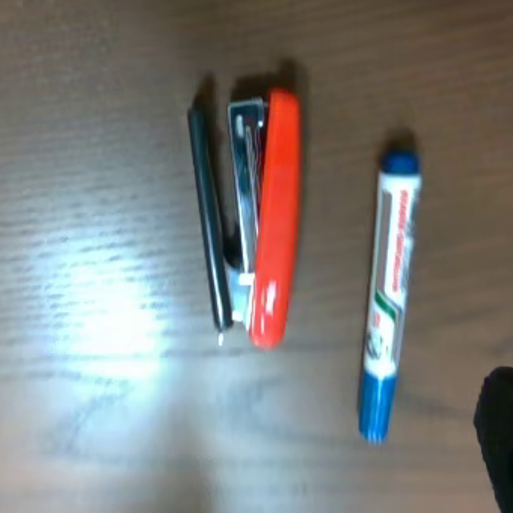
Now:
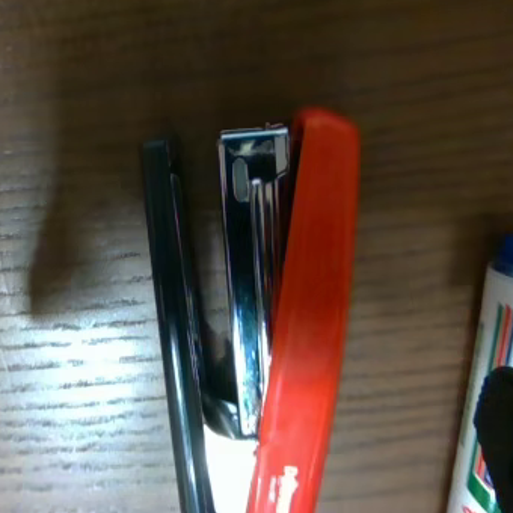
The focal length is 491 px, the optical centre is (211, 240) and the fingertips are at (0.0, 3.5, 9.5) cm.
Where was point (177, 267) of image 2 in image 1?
[208, 183]
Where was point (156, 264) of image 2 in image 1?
[197, 182]
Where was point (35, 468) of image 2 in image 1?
[123, 309]
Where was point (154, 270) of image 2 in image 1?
[196, 184]
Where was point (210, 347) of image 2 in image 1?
[226, 228]
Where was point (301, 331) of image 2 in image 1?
[273, 209]
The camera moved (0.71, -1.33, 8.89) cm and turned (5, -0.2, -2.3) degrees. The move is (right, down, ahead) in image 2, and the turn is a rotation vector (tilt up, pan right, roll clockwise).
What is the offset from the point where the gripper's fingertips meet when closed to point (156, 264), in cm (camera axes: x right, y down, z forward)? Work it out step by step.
In image 1: (197, 182)
Lens distortion: small
With the camera's turn undone = (197, 182) rotated by (-5, 0.2, 2.3) degrees = (200, 225)
Parallax in x = 200 − 156 = 44 px
Pixels from centre = 200 − 211 = -11 px
Depth = (focal length × move right − pixels from centre × move ahead) / parallax = (491 × 0.71 − (-11) × 8.89) / 44 = (348.61 − (-97.79)) / 44 = 446.4 / 44 = 10.1 cm
Right of the camera = (x − centre x) × depth / focal length = (156 − 211) × 10.1 / 491 = -1.1 cm
Down from the camera = (y − centre y) × depth / focal length = (264 − 240) × 10.1 / 491 = 0.5 cm
Offset = (right, down, depth) − fingertips = (-1.1, 0.5, 10.1) − (0.0, 3.5, 9.5) = (-1.1, -3.0, 0.6) cm
Between the fingers? no
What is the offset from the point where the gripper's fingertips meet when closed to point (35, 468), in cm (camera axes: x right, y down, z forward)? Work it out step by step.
In image 1: (123, 309)
Lens distortion: small
With the camera's turn undone = (123, 309) rotated by (-5, 0.2, 2.3) degrees = (120, 350)
Parallax in y = 350 − 468 = -118 px
Pixels from centre = 350 − 240 = 110 px
Depth = (focal length × move down − pixels from centre × move ahead) / parallax = (491 × (-1.33) − 110 × 8.89) / (-118) = (-653.03 − 977.9) / (-118) = -1630.93 / (-118) = 13.8 cm
Right of the camera = (x − centre x) × depth / focal length = (35 − 211) × 13.8 / 491 = -4.9 cm
Down from the camera = (y − centre y) × depth / focal length = (468 − 240) × 13.8 / 491 = 6.4 cm
Offset = (right, down, depth) − fingertips = (-4.9, 6.4, 13.8) − (0.0, 3.5, 9.5) = (-4.9, 2.9, 4.3) cm
Between the fingers? no
